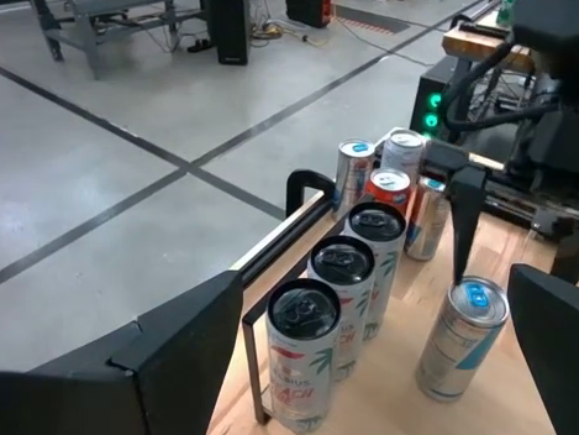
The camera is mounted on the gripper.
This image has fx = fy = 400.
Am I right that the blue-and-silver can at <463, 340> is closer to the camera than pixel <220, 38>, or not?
Yes.

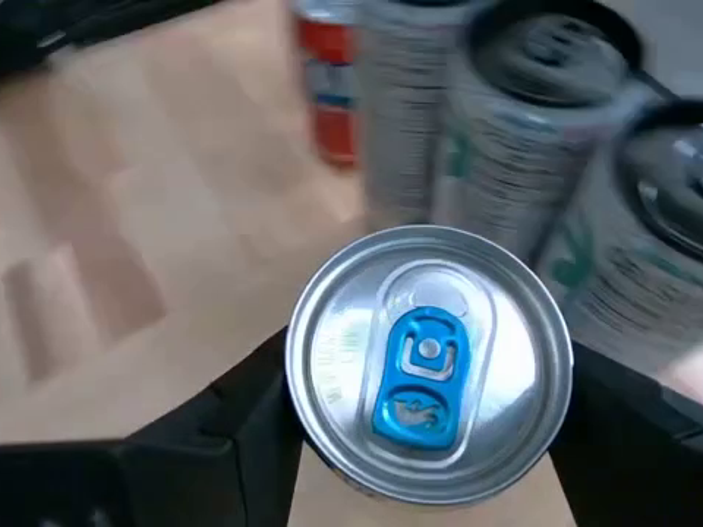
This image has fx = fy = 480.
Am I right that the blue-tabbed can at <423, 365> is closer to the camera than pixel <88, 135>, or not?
Yes.

